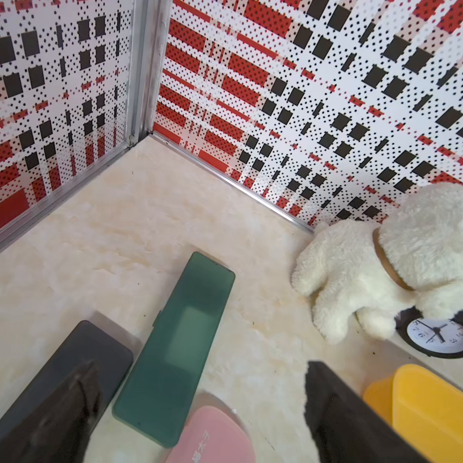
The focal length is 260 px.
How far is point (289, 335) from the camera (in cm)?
36.0
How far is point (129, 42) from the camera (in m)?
0.42
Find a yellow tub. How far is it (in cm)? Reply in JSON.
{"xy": [455, 431], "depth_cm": 33.4}
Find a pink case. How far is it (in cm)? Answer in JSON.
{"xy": [213, 441], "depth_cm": 25.8}
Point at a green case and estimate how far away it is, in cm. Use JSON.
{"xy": [156, 396], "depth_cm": 25.8}
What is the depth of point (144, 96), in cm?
47.6
